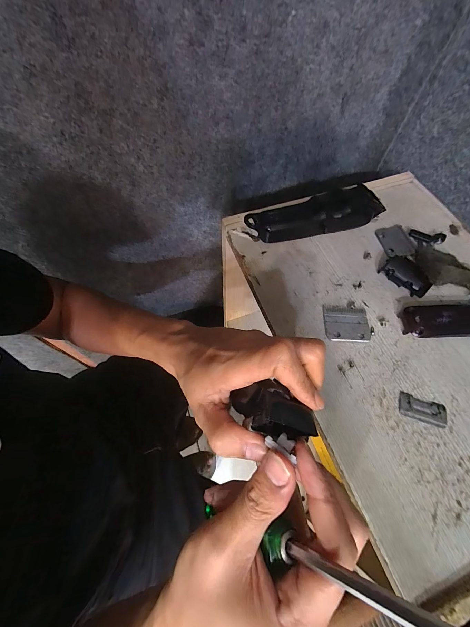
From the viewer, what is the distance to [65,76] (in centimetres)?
26.5

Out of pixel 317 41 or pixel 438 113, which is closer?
pixel 317 41

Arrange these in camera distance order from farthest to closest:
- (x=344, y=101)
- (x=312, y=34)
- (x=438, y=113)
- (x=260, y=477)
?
(x=344, y=101) → (x=438, y=113) → (x=312, y=34) → (x=260, y=477)

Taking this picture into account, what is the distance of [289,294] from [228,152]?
26.0 centimetres

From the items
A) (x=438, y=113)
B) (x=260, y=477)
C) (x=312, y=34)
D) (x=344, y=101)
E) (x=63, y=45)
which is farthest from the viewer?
(x=344, y=101)

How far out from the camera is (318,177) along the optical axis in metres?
0.509

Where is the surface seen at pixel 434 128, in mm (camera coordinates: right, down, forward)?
(290, -268, 372)

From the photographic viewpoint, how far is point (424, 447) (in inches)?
8.78

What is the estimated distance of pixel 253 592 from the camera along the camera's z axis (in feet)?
0.431

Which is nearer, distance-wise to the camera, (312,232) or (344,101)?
(312,232)

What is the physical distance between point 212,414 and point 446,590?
205 millimetres

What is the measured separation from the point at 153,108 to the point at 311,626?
0.464m

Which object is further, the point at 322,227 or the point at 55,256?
the point at 55,256

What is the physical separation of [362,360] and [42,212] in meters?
0.466

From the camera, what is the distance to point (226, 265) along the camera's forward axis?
40.1cm

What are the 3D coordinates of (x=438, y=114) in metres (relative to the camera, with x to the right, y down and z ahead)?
(0.287, -0.280, 0.361)

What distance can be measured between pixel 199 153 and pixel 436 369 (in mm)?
408

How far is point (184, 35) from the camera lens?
0.272 meters

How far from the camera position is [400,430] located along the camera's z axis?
0.229 metres

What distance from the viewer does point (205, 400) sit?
0.637ft

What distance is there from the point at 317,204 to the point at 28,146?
349mm

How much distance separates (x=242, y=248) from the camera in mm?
322

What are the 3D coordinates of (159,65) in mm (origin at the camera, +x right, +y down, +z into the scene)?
(-84, -276, 285)
